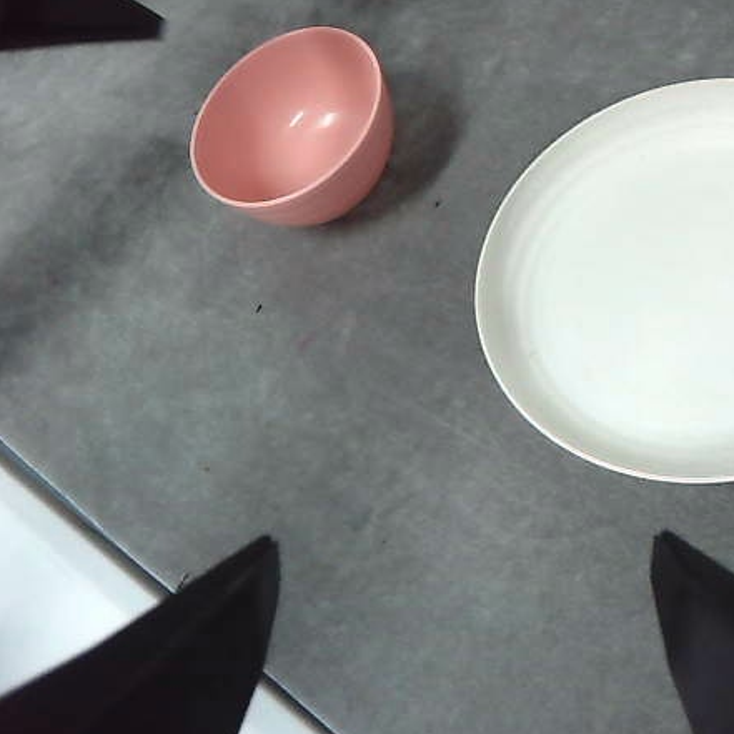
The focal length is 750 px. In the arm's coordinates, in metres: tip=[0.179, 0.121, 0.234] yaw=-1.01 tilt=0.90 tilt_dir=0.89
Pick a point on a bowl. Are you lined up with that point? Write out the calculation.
Bowl: at (292, 127)
Spot straight below the gripper: (660, 678)
Error right in the image: about -0.186 m
Error up in the image: about 0.323 m
Image right, in the arm's axes = (cos(yaw), sin(yaw)) = (cos(-1.01), sin(-1.01)) = (0.532, -0.847)
Image up, in the arm's axes = (-sin(yaw), cos(yaw)) = (0.847, 0.532)
Move = error right * image right + error up * image up = -0.186 * (0.532, -0.847) + 0.323 * (0.847, 0.532) = (0.175, 0.329) m
Target = tip + move = (0.179, 0.121) + (0.175, 0.329) = (0.354, 0.450) m
Distance to move = sqrt(0.175^2 + 0.329^2) = 0.373 m
Lined up (within 0.02 m)? 0.373 >= 0.02, so no
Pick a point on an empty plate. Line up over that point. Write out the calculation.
Empty plate: at (716, 277)
Spot straight below the gripper: (660, 678)
Error right in the image: about 0.047 m
Error up in the image: about 0.174 m
Image right, in the arm's axes = (cos(yaw), sin(yaw)) = (cos(-1.01), sin(-1.01)) = (0.532, -0.847)
Image up, in the arm's axes = (-sin(yaw), cos(yaw)) = (0.847, 0.532)
Move = error right * image right + error up * image up = 0.047 * (0.532, -0.847) + 0.174 * (0.847, 0.532) = (0.172, 0.053) m
Target = tip + move = (0.179, 0.121) + (0.172, 0.053) = (0.351, 0.174) m
Distance to move = sqrt(0.172^2 + 0.053^2) = 0.180 m
Lined up to begin with (within 0.02 m)? 0.180 >= 0.02, so no
